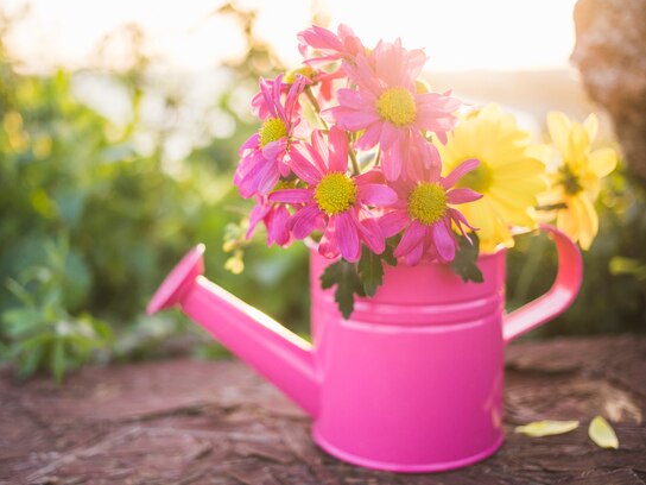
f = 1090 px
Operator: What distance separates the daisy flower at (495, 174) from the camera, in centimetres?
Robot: 46.6 cm
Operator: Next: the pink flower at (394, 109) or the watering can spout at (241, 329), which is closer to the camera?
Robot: The pink flower
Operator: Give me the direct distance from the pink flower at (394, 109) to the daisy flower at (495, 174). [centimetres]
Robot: 6.2 cm
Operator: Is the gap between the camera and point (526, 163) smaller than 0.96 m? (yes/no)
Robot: Yes
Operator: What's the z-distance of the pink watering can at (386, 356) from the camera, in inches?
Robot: 19.3 in
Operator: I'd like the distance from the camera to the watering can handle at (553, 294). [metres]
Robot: 0.521 m
